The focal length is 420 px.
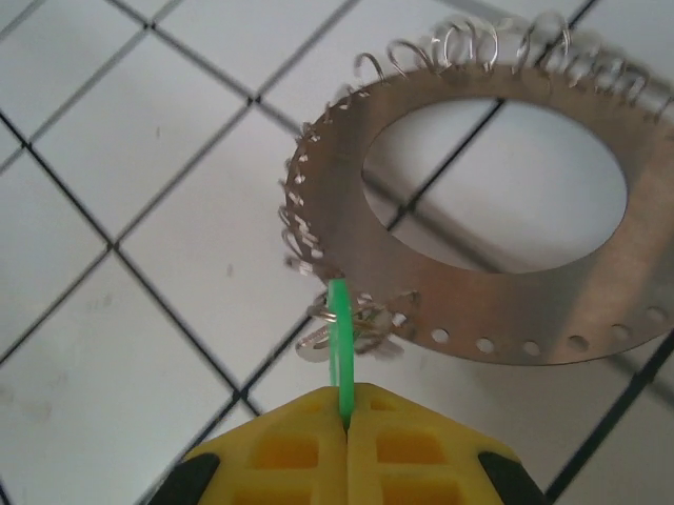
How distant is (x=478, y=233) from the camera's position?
6.35 inches

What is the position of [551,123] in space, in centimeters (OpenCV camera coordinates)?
(8.8, -5.5, 16.9)

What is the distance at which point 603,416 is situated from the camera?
5.22 inches

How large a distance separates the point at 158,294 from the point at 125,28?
0.176 meters

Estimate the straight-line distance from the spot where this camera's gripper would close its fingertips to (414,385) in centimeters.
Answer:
6.3

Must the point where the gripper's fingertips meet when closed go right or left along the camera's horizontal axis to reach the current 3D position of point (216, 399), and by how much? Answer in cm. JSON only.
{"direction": "left", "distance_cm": 5.0}

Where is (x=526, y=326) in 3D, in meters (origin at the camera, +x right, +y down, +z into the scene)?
(0.063, 0.023, 0.139)

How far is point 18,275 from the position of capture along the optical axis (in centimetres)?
20.8

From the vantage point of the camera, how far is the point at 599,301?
0.452 ft

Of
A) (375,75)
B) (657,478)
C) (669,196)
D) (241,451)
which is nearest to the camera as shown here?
(241,451)

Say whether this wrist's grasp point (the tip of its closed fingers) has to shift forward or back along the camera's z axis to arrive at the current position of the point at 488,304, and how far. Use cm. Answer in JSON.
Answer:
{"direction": "forward", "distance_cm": 5.1}

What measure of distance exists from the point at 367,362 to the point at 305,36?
0.551ft

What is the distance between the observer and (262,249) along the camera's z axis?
18.1cm

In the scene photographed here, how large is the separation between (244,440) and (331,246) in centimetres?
10.5

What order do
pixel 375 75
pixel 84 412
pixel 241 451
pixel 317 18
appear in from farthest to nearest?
pixel 317 18, pixel 375 75, pixel 84 412, pixel 241 451

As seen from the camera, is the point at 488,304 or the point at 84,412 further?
the point at 84,412

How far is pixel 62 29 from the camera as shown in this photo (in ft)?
0.872

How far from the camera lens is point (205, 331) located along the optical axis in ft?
0.572

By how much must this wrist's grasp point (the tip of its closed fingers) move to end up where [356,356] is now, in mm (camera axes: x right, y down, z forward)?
(5, 3, 64)

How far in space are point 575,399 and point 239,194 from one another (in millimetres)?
156

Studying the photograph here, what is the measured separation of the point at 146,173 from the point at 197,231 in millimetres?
49

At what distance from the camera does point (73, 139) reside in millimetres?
231

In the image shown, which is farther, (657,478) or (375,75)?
(375,75)

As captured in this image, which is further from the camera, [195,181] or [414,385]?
[195,181]

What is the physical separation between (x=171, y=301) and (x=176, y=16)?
0.575 ft

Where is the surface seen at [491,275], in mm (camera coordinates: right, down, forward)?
(55, 7, 148)

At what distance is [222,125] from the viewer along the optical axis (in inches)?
8.21
